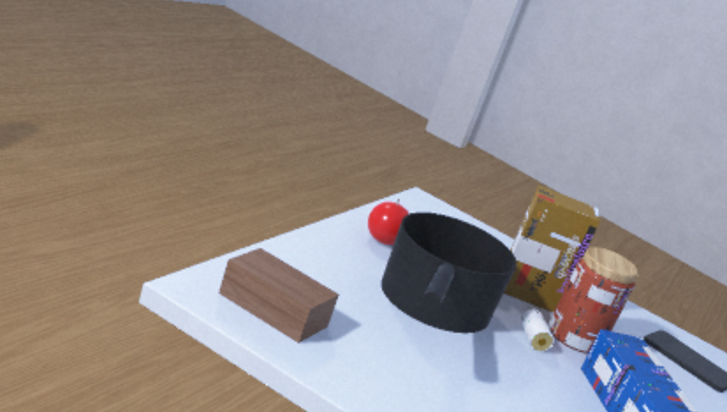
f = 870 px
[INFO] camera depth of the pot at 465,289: 1.1 metres.
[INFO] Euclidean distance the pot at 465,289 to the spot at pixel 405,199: 0.4 metres.
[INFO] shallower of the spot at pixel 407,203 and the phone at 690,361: The phone at 690,361.
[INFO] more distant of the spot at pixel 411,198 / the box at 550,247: The spot at pixel 411,198.
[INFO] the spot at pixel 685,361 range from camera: 1.3 metres.
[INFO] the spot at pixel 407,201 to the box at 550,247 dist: 0.3 metres.
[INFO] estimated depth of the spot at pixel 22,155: 2.7 metres.
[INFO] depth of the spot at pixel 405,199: 1.5 metres.
